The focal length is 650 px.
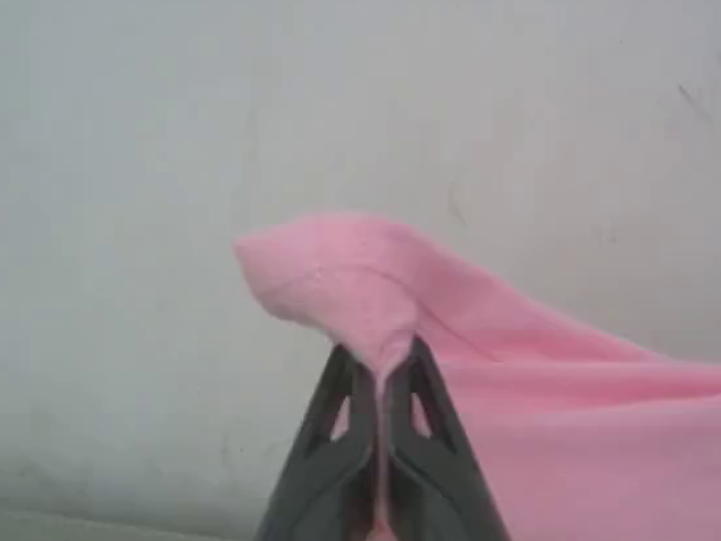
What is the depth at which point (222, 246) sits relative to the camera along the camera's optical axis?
1.439 feet

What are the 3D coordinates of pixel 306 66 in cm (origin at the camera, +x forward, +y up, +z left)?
(36.8, 11.5, 3.1)

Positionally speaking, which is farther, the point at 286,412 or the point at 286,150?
the point at 286,412

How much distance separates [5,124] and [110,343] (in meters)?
0.173

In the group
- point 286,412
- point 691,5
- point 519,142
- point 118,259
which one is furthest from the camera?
point 286,412

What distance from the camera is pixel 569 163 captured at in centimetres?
38.0

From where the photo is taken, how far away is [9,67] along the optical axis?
0.387 metres

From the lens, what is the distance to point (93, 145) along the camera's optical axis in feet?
1.340

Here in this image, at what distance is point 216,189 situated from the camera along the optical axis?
16.40 inches

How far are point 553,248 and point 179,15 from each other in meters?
0.263

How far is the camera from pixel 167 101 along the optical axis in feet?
1.271

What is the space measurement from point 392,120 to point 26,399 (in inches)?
14.45

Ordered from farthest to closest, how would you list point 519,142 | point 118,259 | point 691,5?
point 118,259, point 519,142, point 691,5

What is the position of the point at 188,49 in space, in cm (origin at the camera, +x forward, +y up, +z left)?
(36.9, 12.5, 9.8)

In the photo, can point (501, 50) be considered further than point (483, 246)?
No

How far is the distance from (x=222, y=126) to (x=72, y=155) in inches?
3.95

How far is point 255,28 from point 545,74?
163 millimetres

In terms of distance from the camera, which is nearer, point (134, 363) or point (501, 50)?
point (501, 50)

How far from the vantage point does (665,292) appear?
1.379 feet

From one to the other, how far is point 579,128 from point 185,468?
40.3 cm

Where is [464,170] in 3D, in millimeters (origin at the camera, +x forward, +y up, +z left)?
(390, 61, -62)

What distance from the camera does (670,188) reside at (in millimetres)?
381

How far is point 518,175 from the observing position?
1.272ft
